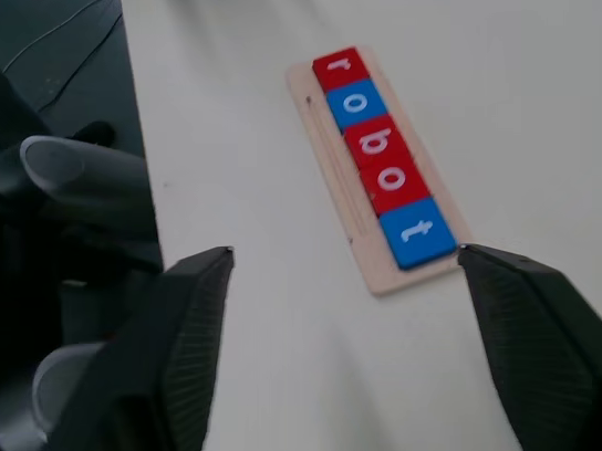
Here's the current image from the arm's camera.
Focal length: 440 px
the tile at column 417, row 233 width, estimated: 3 cm
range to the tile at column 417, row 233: 23 cm
